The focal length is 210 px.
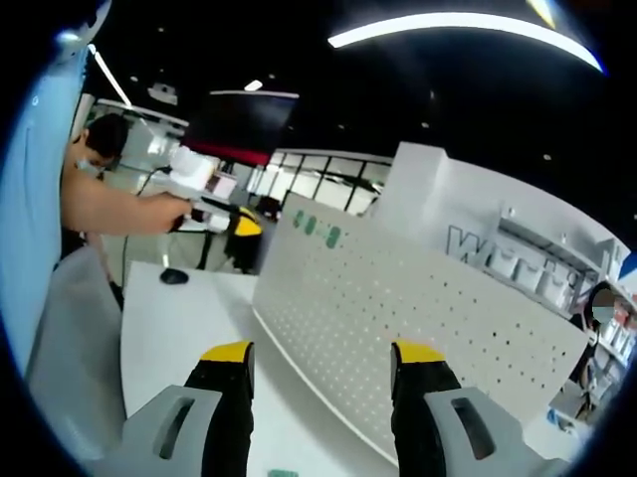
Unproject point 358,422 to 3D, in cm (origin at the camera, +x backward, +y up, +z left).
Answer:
(-29.5, -34.1, -7.0)

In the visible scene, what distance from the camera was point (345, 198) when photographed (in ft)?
14.088

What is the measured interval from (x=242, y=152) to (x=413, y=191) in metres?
2.415

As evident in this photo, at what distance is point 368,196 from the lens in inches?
154.55

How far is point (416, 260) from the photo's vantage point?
0.296m

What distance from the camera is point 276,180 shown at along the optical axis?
5346 mm

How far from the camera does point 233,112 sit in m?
0.737

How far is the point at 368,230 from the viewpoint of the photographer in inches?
14.39

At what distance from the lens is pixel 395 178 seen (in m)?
2.779

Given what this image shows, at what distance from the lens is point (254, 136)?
0.727 m

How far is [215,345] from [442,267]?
475 mm

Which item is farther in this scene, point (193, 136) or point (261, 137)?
point (193, 136)

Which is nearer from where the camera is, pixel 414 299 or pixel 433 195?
pixel 414 299

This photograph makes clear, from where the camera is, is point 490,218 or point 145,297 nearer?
point 145,297

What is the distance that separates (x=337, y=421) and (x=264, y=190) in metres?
5.691

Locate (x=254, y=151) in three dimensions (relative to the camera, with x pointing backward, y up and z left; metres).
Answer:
(-0.731, 0.368, 0.264)

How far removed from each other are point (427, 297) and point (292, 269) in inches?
12.56
